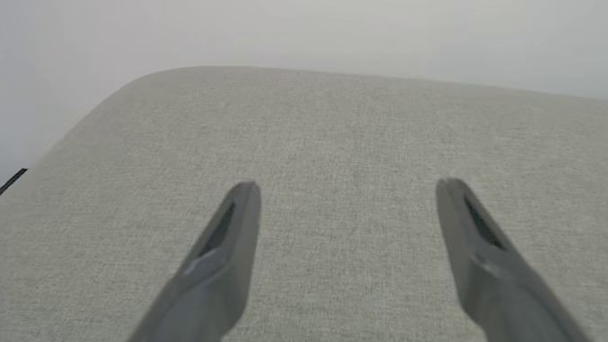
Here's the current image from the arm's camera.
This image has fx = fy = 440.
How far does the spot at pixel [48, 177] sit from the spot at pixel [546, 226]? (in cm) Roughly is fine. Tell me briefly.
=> It's about 36 cm.
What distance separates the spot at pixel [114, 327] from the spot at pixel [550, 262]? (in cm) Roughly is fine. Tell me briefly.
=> roughly 24 cm
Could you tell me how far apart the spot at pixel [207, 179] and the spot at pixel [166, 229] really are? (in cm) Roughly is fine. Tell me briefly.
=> Roughly 5 cm.
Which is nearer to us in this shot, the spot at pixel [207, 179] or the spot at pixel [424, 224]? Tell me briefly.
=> That's the spot at pixel [424, 224].
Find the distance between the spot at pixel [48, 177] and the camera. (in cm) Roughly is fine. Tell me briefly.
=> 35 cm or so.
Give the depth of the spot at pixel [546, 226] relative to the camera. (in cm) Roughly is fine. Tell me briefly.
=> Estimated at 27 cm.
